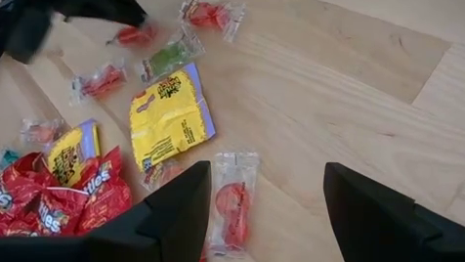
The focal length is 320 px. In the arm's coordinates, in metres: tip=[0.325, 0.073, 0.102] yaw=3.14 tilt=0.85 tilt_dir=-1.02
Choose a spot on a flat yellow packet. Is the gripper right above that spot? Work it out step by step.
Flat yellow packet: pixel (170, 118)
Going straight down, the gripper lands at: (346, 197)
Error right in the picture ≈ -0.136 m
Error up in the picture ≈ 0.072 m
Picture right, in the arm's axes = (cos(yaw), sin(yaw)) = (cos(3.14), sin(3.14)) = (-1.000, 0.002)
Picture up, in the arm's axes = (-sin(yaw), cos(yaw)) = (-0.002, -1.000)
Move = error right · picture right + error up · picture up = -0.136 · (-1.000, 0.002) + 0.072 · (-0.002, -1.000) = (0.136, -0.072) m
Target = tip + move = (0.325, 0.073) + (0.136, -0.072) = (0.461, 0.001) m
Length of the move = √(0.136² + (-0.072)²) = 0.154 m
Lined up (within 0.02 m)? 0.154 ≥ 0.02, so no
